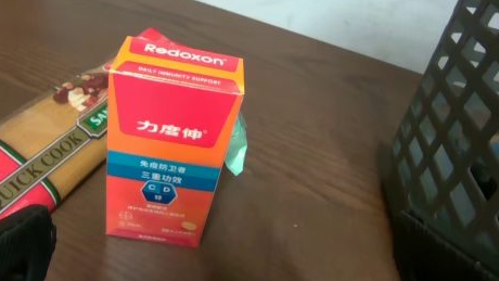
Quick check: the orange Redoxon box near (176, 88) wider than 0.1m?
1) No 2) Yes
1
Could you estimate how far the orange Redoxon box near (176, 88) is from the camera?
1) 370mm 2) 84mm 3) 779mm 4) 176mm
4
